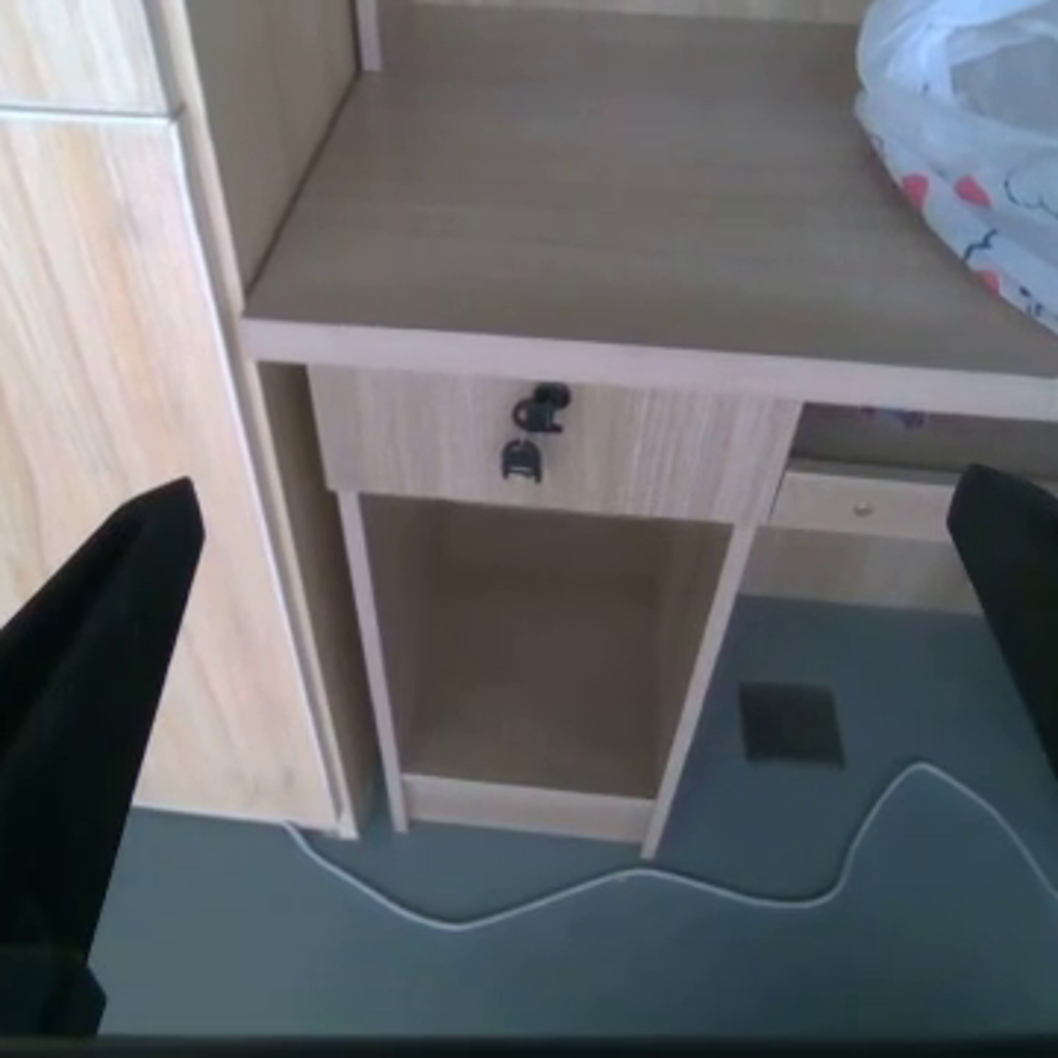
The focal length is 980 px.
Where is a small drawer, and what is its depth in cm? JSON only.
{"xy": [653, 454], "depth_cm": 60.9}
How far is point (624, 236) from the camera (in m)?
0.608
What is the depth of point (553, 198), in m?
0.637
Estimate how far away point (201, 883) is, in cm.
105.1
